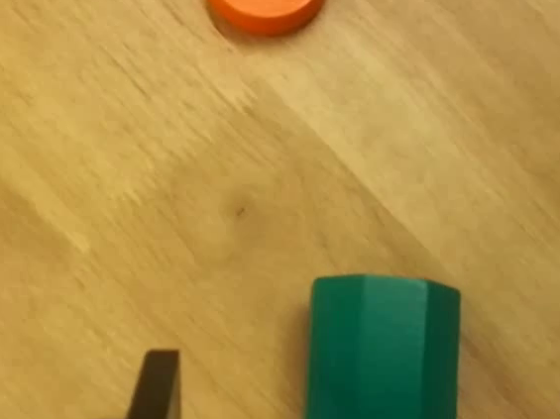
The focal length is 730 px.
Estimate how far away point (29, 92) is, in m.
0.222
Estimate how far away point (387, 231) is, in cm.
21.3
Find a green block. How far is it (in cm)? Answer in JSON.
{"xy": [386, 318], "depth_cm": 17.1}
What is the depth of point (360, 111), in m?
0.218
